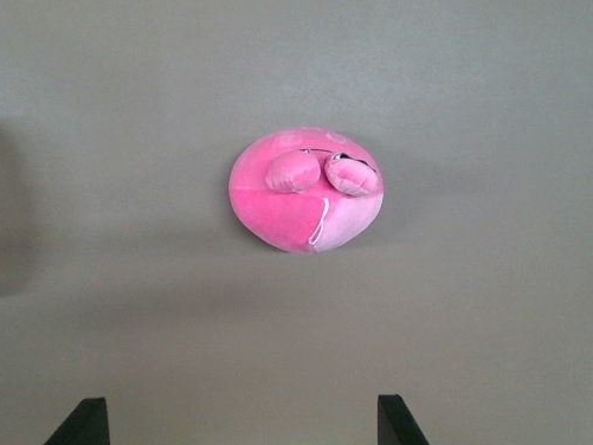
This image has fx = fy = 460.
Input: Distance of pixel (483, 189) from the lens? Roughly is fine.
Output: 26 in
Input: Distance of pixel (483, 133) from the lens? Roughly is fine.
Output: 25 in
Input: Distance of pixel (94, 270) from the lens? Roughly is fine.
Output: 26 in
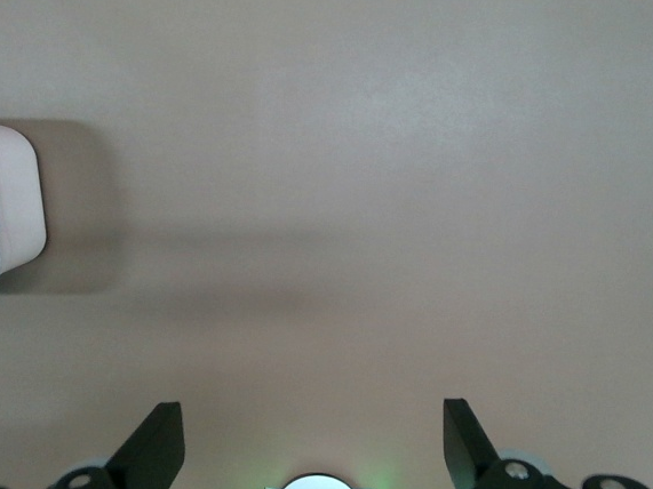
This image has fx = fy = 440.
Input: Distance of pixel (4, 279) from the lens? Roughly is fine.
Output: 27 in
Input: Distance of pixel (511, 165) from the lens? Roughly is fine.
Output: 25 in
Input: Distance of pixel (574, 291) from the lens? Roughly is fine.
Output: 26 in
